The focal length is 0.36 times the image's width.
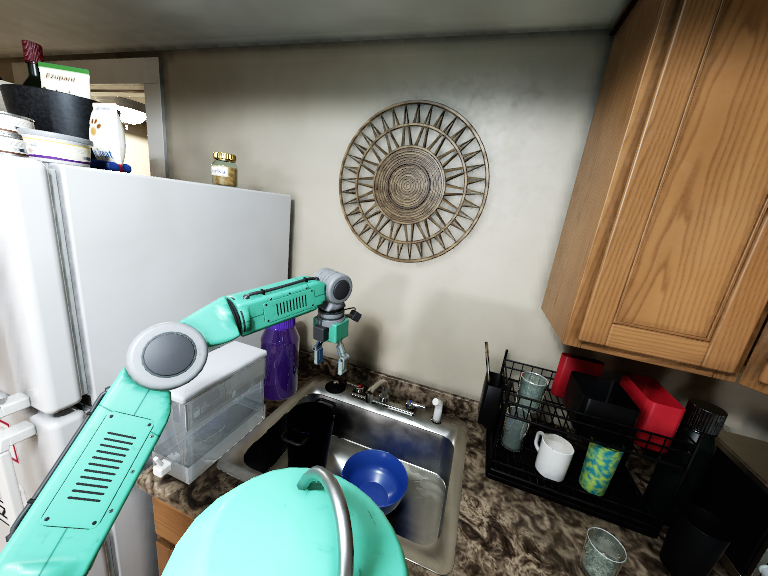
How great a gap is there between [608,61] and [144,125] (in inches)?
140.51

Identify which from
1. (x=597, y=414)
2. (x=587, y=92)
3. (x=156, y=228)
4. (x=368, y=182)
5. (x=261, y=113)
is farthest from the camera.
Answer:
(x=261, y=113)

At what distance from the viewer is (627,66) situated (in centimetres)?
61.9

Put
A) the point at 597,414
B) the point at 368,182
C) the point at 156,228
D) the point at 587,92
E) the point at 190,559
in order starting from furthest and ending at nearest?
the point at 368,182 > the point at 587,92 > the point at 597,414 > the point at 156,228 > the point at 190,559

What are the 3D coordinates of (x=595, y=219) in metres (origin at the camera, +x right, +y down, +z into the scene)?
(0.439, -0.142, 0.620)

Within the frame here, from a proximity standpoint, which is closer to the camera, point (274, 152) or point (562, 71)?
point (562, 71)

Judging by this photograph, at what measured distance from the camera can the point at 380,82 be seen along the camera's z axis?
0.969 m

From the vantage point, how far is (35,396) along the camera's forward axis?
56.5 centimetres

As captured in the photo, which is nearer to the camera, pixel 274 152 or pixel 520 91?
pixel 520 91

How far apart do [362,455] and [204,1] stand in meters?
1.451

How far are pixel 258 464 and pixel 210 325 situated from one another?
0.640 m

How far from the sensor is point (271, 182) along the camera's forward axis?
1.176 m

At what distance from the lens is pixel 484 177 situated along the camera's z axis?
92.6cm

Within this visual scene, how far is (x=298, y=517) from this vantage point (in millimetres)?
164

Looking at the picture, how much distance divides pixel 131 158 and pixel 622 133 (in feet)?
11.863

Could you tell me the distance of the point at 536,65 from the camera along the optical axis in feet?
2.712

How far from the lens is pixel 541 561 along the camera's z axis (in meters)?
0.655

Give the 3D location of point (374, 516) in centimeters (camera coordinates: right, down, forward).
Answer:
(-0.6, 14.6, 19.0)

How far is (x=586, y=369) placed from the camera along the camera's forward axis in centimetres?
86.5

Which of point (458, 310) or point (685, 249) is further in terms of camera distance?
point (458, 310)

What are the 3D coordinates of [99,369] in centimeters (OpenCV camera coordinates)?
(-60.0, 17.2, 63.0)

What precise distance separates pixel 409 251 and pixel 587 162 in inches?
21.73

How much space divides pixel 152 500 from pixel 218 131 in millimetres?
1274
